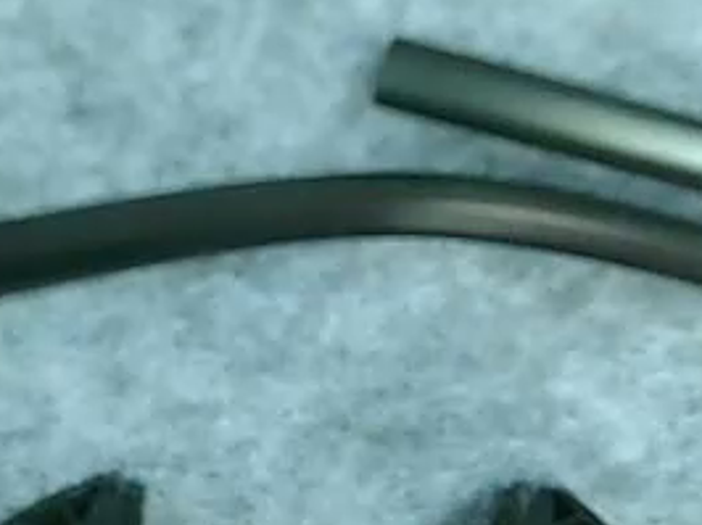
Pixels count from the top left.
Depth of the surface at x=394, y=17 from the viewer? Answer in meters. Roughly 0.127 m
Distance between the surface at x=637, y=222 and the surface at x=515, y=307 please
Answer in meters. Roughly 0.020 m
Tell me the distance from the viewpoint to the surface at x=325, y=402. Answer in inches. Roughly 6.0 in
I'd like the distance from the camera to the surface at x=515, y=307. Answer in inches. Roughly 5.9 in
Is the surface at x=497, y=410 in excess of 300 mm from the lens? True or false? False
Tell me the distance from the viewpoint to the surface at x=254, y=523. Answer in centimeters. Roughly 16.3 cm
